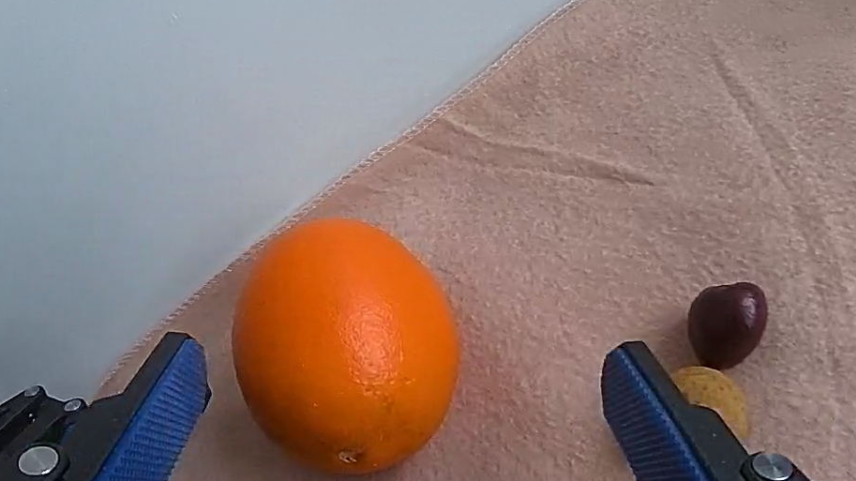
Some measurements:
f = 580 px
comparing the dark fruit at (729,315) and the big orange at (344,327), the one that's actually smaller is the dark fruit.
Sliding the pinkish cloth at (781,98) over to the big orange at (344,327) would move it in the image in this vertical direction: down.
from the camera's view, the pinkish cloth at (781,98) is, relative to the big orange at (344,327), on the right.
From the dark fruit at (729,315), the spot where the pinkish cloth at (781,98) is lies, in the camera's frame, 52 millimetres right, 65 millimetres up and 44 millimetres forward.
